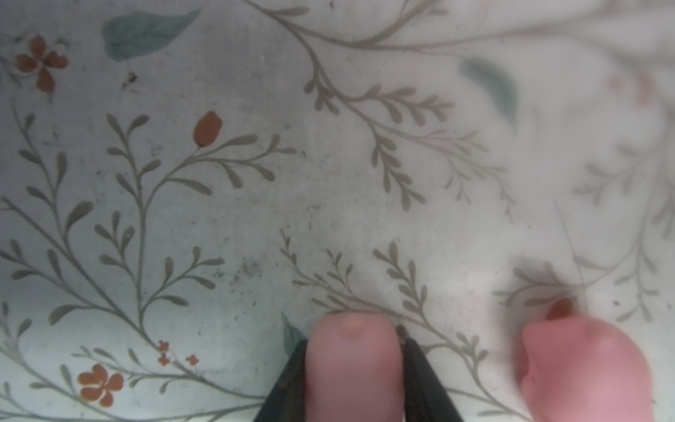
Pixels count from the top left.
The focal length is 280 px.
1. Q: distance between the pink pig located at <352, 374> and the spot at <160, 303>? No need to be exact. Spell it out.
seven centimetres
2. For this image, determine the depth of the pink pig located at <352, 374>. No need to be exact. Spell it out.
eight centimetres
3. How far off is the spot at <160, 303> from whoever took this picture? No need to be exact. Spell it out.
ten centimetres
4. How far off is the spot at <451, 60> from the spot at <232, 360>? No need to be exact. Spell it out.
twelve centimetres
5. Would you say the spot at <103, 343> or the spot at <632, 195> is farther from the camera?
the spot at <103, 343>
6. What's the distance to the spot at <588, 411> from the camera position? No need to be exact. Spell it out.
seven centimetres
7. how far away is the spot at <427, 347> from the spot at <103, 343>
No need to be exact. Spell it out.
twelve centimetres
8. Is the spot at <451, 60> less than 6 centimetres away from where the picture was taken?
no
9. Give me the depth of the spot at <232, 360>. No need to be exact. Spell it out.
eleven centimetres
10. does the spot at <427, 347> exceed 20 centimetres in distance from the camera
no
